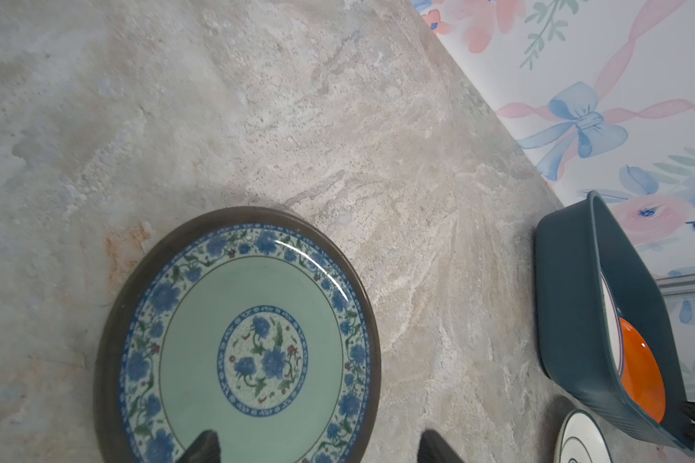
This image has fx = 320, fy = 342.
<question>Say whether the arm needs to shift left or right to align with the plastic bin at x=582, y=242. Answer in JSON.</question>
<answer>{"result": "right"}</answer>
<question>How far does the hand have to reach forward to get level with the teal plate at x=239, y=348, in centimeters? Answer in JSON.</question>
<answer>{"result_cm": 6.9}</answer>
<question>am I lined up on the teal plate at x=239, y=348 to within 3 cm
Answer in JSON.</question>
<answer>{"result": false}</answer>
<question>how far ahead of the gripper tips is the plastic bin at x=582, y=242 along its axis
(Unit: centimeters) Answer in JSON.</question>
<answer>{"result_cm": 27.5}</answer>
